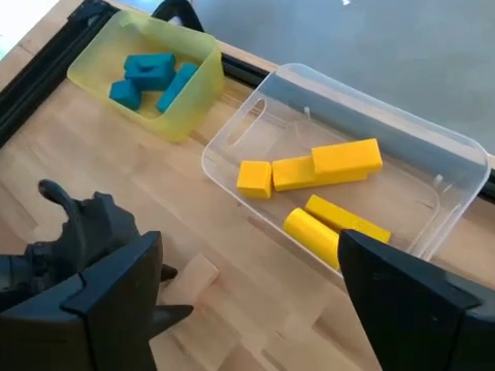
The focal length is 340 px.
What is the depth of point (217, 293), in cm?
33.9
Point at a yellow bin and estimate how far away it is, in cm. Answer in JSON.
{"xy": [136, 34], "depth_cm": 50.7}
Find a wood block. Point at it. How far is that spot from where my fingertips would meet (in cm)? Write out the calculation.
Where the fingertips would meet: pixel (253, 243), depth ≈ 10.9 cm
Wood block: pixel (198, 274), depth ≈ 34.8 cm
Ahead = object depth - fingertip depth = 34.8 - 10.9 = 23.9 cm
Right of the fingertips ≈ -3.4 cm
Down from the fingertips ≈ 7.3 cm
Straight-line distance = √(ahead² + right² + down²) = √(23.9² + (-3.4)² + 7.3²) = 25.2 cm
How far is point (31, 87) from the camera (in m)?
0.556
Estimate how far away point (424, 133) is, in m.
0.293
